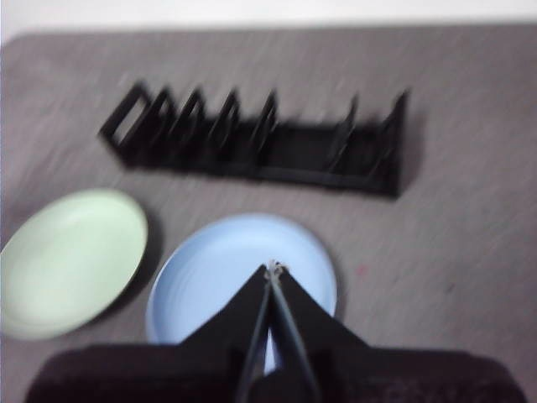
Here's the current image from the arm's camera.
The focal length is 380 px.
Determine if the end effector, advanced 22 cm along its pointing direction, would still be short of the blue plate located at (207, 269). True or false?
true

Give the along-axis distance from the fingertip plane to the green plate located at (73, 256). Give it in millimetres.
About 320 mm, forward only.

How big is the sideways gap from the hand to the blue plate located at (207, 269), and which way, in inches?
Around 3.1 in to the left.

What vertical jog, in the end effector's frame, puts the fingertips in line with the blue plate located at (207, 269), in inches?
The up/down offset of the blue plate located at (207, 269) from the tool axis, in gripper coordinates, is 6.6 in down.

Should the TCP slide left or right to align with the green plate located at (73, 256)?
That's left.

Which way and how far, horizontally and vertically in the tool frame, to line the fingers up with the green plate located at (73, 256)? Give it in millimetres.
Move the gripper 262 mm to the left and 175 mm down.

